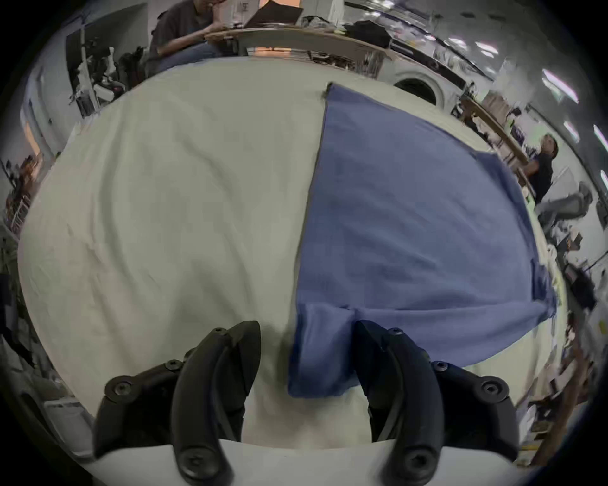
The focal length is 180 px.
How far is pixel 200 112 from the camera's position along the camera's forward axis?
0.172 meters

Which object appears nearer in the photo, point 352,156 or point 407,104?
point 352,156

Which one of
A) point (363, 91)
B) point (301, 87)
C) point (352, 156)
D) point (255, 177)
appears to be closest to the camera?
point (255, 177)

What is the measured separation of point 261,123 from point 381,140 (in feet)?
0.474

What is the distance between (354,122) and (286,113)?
0.287 ft

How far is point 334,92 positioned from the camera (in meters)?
0.228

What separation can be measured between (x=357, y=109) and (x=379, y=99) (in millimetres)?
138

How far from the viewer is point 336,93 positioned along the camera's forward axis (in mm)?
229

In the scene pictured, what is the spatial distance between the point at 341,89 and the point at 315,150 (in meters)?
0.200

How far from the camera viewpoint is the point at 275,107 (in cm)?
18.8

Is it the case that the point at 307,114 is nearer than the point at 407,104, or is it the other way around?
the point at 307,114

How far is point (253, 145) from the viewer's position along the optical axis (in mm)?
150

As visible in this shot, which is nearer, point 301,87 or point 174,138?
point 174,138

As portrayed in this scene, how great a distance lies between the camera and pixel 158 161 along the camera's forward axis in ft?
0.430

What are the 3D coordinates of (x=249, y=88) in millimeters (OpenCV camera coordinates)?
(-90, -258, 217)

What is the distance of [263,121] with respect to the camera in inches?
6.70

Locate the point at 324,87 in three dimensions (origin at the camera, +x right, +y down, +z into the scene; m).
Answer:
(0.038, -0.289, 0.251)

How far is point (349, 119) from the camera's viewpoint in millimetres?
196

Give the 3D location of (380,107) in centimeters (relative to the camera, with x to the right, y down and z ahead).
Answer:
(13.0, -23.4, 23.3)

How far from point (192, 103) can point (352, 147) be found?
0.823 feet

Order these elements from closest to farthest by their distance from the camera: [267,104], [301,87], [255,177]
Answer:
1. [255,177]
2. [267,104]
3. [301,87]

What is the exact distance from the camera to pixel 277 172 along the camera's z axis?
13.8 cm

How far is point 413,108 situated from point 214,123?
17.35 inches
